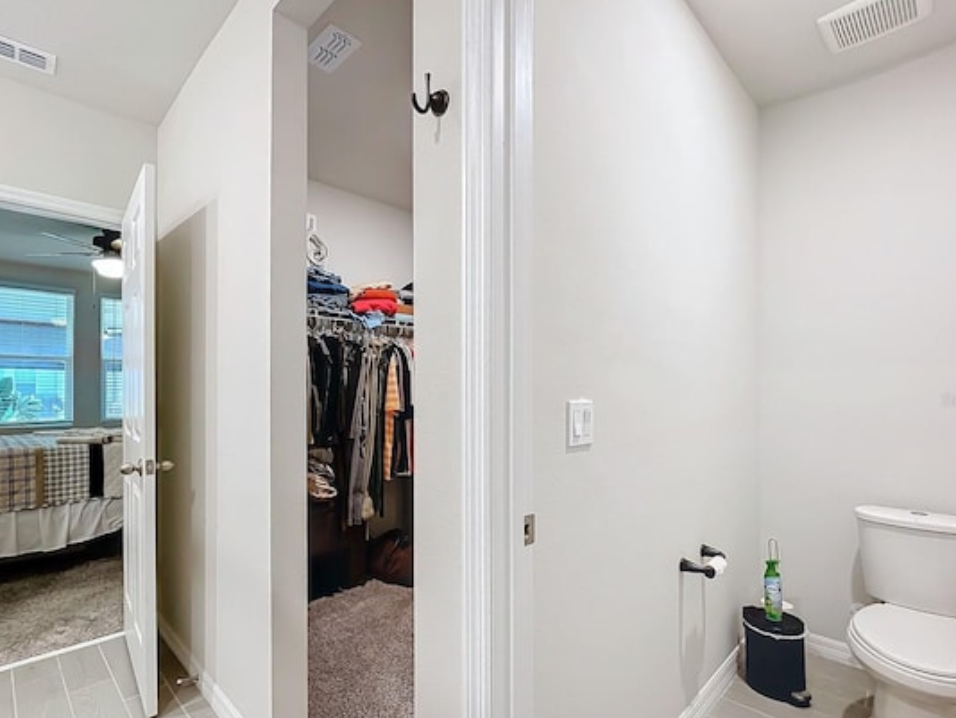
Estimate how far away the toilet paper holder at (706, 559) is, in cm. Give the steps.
Opposite edges: (679, 562), (727, 562)
Actual size ≈ 15.8 cm
Apparent size = 727 − 679 = 48 px
Focal length ≈ 500 px
Distance from the camera = focal length × actual size / apparent size = 500 × 15.8 / 48 = 164.6 cm
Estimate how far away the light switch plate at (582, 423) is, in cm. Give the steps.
Opposite edges: (580, 398), (580, 448)
Actual size ≈ 11.9 cm
Apparent size = 448 − 398 = 50 px
Distance from the camera = focal length × actual size / apparent size = 500 × 11.9 / 50 = 119.0 cm
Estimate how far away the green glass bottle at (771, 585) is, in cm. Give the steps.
Opposite edges: (771, 538), (773, 622)
Actual size ≈ 33.3 cm
Apparent size = √((773 − 771)² + (622 − 538)²) = 84 px
Distance from the camera = focal length × actual size / apparent size = 500 × 33.3 / 84 = 198.2 cm
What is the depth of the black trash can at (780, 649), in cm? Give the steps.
Opposite edges: (783, 611), (785, 703)
Actual size ≈ 35.3 cm
Apparent size = √((785 − 783)² + (703 − 611)²) = 92 px
Distance from the camera = focal length × actual size / apparent size = 500 × 35.3 / 92 = 191.8 cm
